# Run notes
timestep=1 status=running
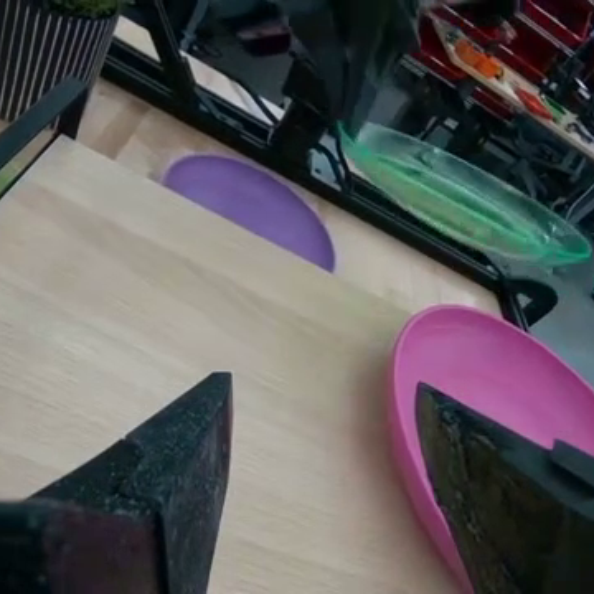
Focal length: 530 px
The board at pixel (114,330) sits 12 centimetres from the gripper's fingertips.
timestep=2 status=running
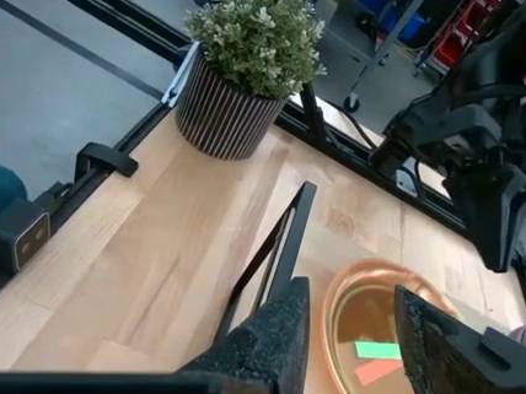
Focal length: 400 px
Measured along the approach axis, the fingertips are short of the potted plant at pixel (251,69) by 38 centimetres.
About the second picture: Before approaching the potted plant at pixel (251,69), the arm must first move 7 centimetres to the left and 6 centimetres up.
